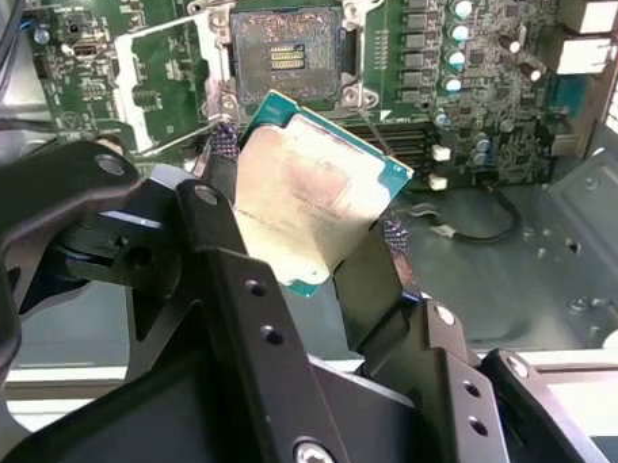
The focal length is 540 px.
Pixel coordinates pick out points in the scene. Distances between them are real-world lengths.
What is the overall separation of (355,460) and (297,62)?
25.8cm

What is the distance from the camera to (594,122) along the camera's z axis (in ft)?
0.986

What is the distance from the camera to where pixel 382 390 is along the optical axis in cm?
9.2

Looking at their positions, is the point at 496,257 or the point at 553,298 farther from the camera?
the point at 496,257

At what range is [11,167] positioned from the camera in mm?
85

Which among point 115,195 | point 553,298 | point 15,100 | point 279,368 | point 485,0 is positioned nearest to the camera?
point 279,368

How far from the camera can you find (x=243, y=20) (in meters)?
0.283

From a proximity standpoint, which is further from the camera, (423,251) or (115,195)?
(423,251)

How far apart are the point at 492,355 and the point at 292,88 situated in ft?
0.730

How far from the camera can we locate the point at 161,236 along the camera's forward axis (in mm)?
102

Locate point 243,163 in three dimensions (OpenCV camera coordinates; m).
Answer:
(-0.017, -0.018, 0.139)

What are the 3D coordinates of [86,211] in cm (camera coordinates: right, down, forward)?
(-3.9, -0.3, 9.1)

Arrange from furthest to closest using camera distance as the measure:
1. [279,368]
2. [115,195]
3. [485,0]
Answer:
[485,0], [115,195], [279,368]

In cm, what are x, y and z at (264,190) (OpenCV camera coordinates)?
(-1.2, -1.1, 14.4)

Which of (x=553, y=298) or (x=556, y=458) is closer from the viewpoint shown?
(x=556, y=458)

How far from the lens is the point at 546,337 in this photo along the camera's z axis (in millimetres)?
246

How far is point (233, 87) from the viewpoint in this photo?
0.304 metres

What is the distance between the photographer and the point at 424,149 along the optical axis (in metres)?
0.330

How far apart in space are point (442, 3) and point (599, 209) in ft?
0.426

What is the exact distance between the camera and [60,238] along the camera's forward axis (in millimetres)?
94

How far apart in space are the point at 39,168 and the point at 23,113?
277 mm

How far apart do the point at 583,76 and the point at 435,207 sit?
0.343 feet
